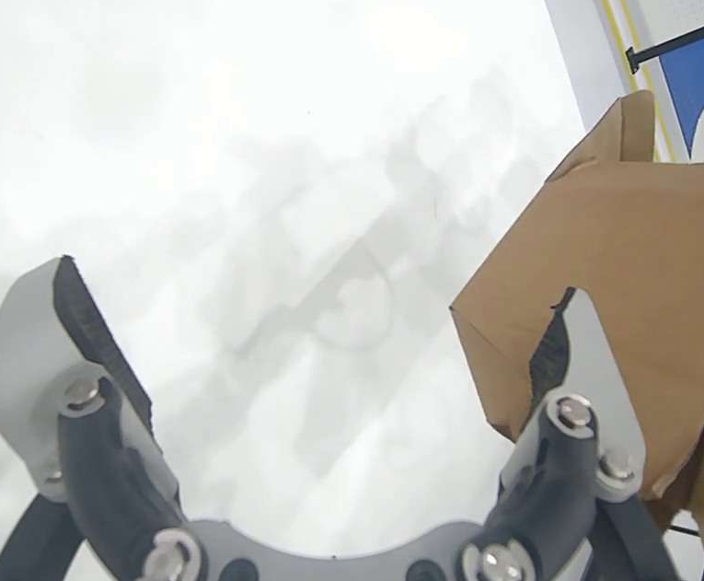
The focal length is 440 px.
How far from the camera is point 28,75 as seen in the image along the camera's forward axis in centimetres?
17.7

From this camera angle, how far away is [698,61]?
2.308m

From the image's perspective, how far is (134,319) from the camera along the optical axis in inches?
7.96

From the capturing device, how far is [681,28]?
227.4 cm

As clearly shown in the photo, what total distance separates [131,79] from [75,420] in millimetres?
194

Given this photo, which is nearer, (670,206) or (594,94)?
(670,206)

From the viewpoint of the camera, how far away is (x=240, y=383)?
237 millimetres

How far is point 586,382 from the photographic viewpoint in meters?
0.094

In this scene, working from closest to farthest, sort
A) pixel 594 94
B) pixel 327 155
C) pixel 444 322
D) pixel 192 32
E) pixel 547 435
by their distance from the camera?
pixel 547 435 < pixel 192 32 < pixel 327 155 < pixel 444 322 < pixel 594 94

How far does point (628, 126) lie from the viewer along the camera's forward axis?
0.208m

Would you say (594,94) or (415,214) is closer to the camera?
(415,214)

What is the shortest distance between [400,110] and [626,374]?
0.273 meters

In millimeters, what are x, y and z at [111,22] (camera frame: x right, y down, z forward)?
(-117, -130, 200)

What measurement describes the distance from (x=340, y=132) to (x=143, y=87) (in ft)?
0.421

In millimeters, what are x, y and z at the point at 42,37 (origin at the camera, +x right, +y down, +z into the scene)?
(-138, -113, 181)

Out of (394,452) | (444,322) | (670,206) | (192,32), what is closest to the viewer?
(670,206)

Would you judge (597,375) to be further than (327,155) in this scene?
No

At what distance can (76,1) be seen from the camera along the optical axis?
190mm

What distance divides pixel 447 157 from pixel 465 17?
148 mm

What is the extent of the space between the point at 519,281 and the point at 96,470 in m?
0.138

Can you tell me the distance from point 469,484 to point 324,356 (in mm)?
195

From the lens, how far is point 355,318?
0.297 metres

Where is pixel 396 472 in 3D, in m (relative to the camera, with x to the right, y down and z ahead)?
(0.031, 0.129, 0.318)
